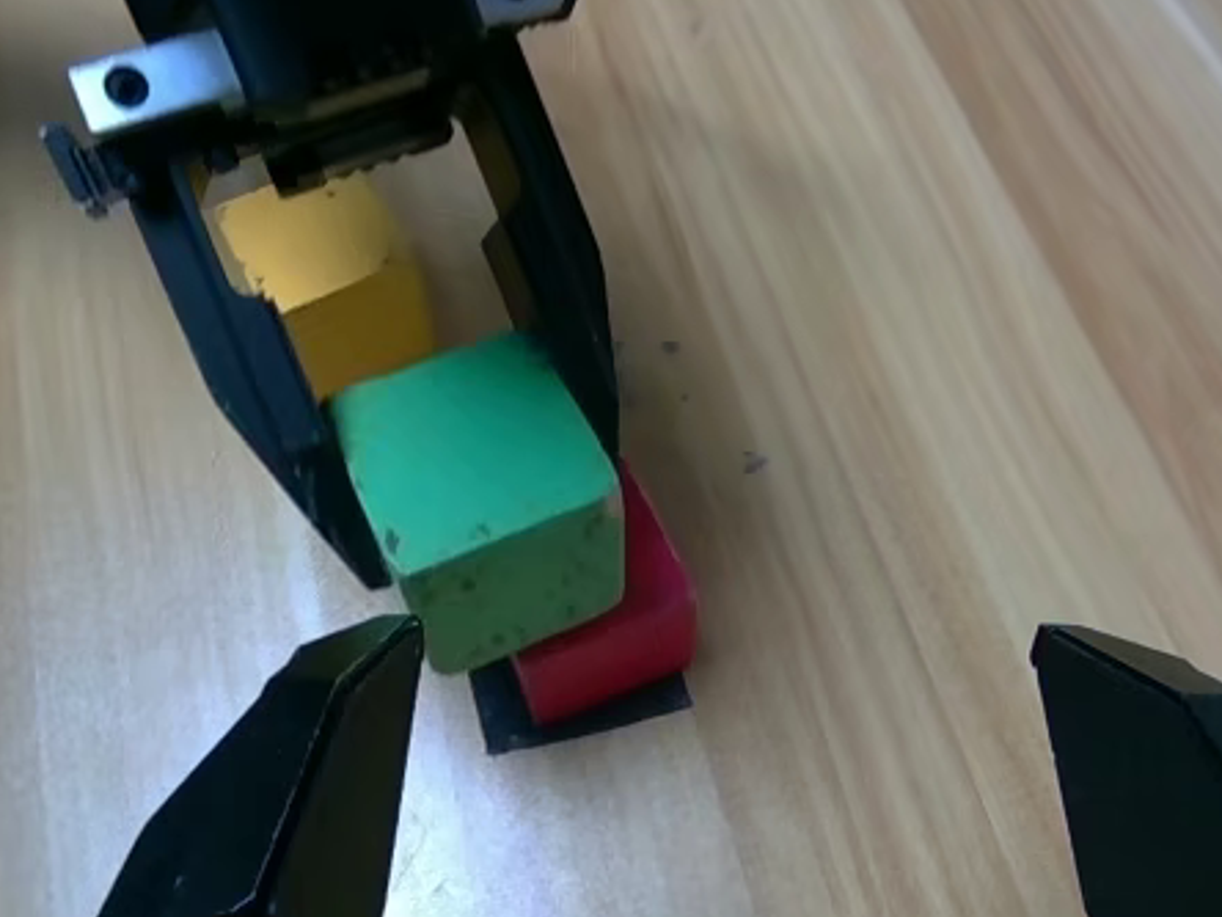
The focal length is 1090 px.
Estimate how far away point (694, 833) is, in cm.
24.2
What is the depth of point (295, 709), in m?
0.10
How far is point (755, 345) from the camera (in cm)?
30.3
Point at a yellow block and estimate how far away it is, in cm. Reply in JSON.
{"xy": [326, 254], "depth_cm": 27.1}
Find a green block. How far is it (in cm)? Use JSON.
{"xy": [483, 480], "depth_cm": 19.0}
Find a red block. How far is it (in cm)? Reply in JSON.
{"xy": [637, 645], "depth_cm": 23.7}
